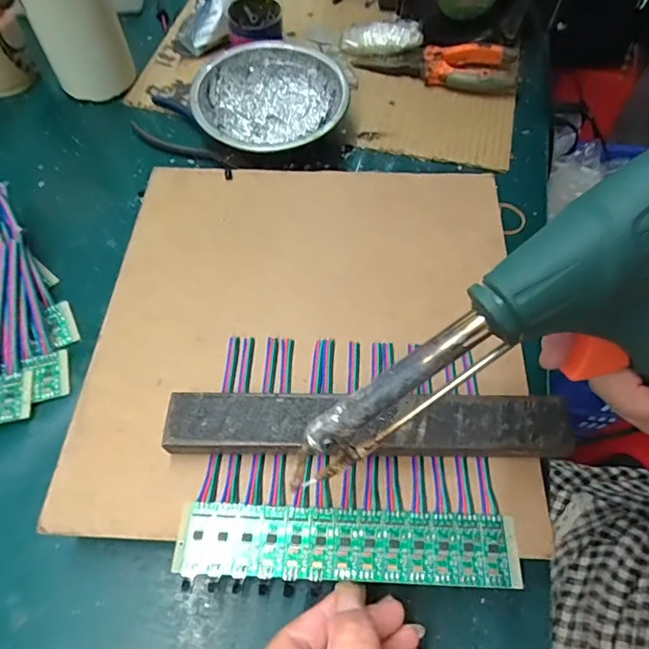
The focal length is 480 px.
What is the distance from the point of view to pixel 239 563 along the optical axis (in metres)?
0.229

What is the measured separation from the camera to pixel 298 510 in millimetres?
242

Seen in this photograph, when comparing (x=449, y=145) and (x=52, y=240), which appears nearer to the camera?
(x=52, y=240)

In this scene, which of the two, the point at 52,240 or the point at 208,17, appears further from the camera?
the point at 208,17

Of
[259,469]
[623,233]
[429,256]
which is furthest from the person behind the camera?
[429,256]

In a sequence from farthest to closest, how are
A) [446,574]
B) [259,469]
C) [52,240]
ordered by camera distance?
[52,240] > [259,469] > [446,574]

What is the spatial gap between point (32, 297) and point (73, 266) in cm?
4.3

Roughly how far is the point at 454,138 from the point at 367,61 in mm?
124

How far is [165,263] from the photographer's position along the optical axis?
0.325 meters

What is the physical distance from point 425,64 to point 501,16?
10.2 cm

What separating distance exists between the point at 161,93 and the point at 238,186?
0.553 ft

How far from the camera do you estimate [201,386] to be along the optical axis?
0.908 feet

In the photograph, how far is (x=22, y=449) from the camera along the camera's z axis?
29.4cm

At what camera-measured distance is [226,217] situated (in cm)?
34.4

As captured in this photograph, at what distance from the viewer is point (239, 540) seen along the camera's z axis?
9.23 inches

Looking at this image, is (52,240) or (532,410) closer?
(532,410)

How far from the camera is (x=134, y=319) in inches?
11.90

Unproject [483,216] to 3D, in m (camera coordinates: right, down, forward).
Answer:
(0.111, -0.075, 0.335)

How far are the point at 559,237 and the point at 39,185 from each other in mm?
399

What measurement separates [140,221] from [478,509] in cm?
28.2

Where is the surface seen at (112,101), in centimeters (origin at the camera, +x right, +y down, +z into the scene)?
(-19.5, -20.6, 45.2)

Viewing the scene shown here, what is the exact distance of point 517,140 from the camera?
43.5 centimetres

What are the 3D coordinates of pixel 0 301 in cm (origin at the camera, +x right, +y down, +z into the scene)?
(-21.8, -1.5, 32.9)
